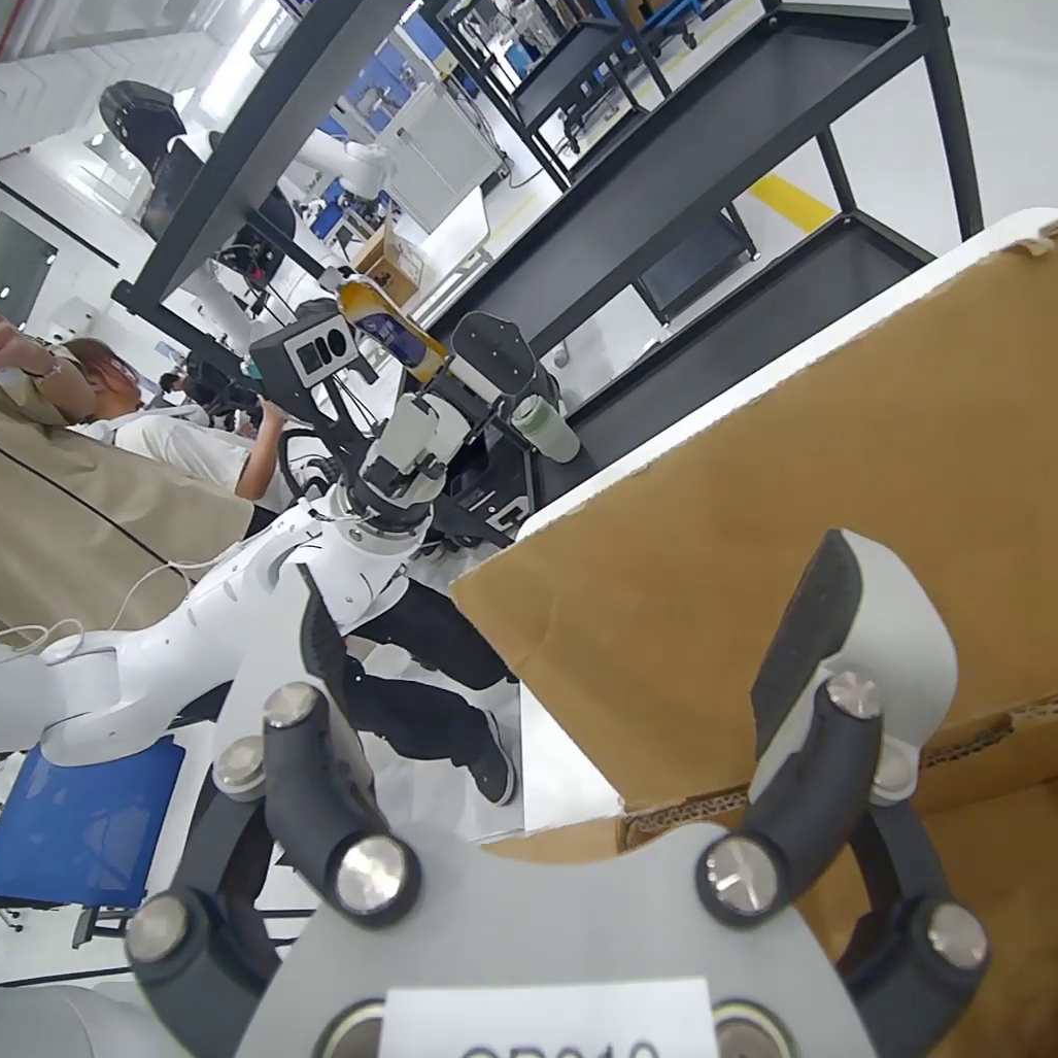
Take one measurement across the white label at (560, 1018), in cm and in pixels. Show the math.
Physical span: about 3.5 cm
Edge pixels: (384, 1018), (712, 1018)
Span in pixels = 712 - 384 = 328 px
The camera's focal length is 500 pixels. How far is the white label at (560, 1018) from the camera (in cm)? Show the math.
Depth = focal length * physical span / span in pixels = 500 * 3.5 / 328 = 5.3 cm
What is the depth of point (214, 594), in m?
0.397
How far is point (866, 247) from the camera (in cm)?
80.9
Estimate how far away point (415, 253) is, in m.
1.508
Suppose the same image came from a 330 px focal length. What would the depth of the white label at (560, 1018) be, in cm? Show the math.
Depth = focal length * physical span / span in pixels = 330 * 3.5 / 328 = 3.5 cm
